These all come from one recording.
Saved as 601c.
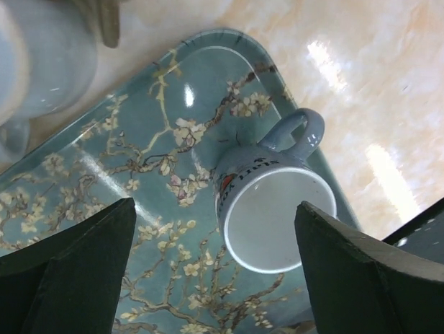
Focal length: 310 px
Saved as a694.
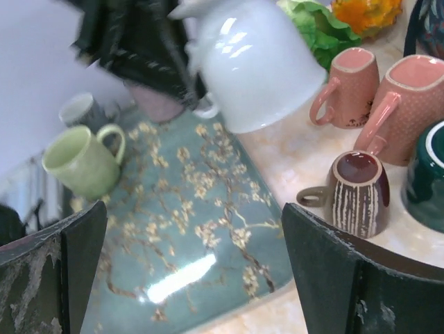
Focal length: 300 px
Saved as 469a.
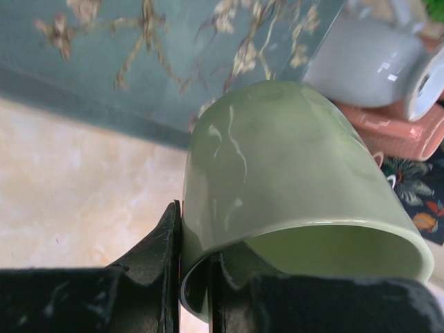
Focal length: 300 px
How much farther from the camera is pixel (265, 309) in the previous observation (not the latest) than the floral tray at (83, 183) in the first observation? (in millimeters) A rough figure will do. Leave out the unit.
77
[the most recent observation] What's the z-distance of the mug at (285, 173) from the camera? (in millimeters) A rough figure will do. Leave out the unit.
98
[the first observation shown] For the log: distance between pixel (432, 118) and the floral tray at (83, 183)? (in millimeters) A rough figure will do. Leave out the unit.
307
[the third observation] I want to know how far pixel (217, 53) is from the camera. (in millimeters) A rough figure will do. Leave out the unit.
208
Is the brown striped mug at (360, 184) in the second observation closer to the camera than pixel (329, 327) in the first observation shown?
No
